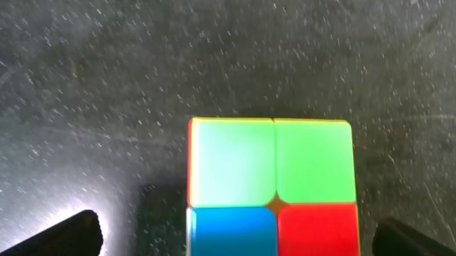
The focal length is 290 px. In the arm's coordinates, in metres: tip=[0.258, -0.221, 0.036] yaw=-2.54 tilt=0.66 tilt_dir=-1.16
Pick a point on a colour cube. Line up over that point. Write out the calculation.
Colour cube: pixel (271, 203)
Where the gripper would land: (238, 219)
Offset right in the image ≈ 0.006 m
Offset up in the image ≈ 0.008 m
Image right, in the arm's axes = (cos(yaw), sin(yaw)) = (cos(-2.54), sin(-2.54)) = (-0.824, -0.566)
Image up, in the arm's axes = (-sin(yaw), cos(yaw)) = (0.566, -0.824)
Move = offset right × image right + offset up × image up = 0.006 × (-0.824, -0.566) + 0.008 × (0.566, -0.824) = (0.000, -0.010) m
Goal = tip + move = (0.258, -0.221) + (0.000, -0.010) = (0.258, -0.231) m
Length of the move = √(0.000² + (-0.010)²) = 0.010 m
Already lined up (within 0.02 m)? 0.010 < 0.02, so yes
